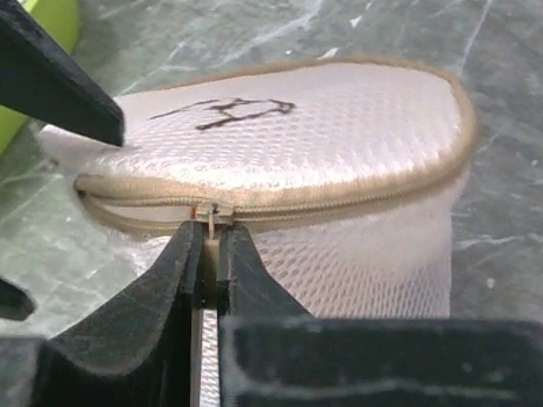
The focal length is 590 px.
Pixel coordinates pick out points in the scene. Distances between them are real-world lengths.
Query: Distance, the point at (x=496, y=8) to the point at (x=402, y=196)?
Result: 276 millimetres
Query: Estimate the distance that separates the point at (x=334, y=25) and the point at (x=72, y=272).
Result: 251 millimetres
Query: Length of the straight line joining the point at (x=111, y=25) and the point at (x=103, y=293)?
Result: 218 millimetres
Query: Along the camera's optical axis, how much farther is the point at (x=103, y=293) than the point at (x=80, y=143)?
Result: 224 millimetres
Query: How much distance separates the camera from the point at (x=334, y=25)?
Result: 410 millimetres
